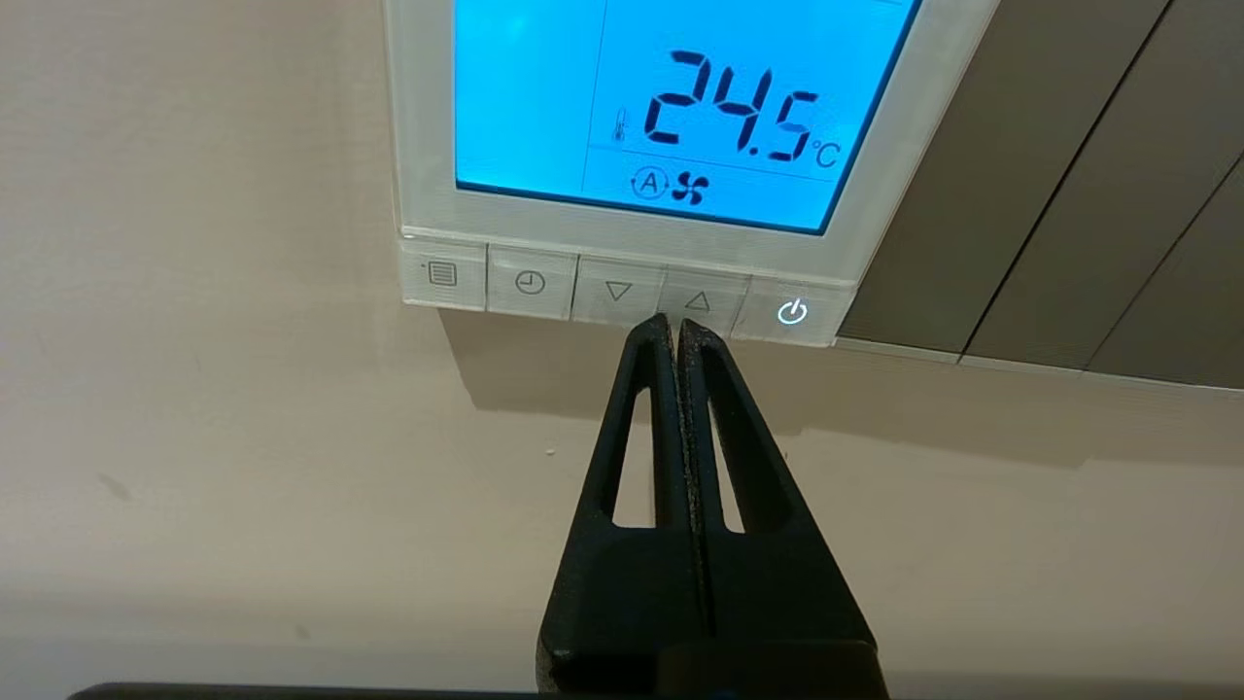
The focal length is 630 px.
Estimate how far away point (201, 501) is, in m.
0.18
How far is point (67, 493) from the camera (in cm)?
18.1
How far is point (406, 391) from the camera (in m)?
0.16
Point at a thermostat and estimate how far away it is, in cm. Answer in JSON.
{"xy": [658, 149], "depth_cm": 10.3}
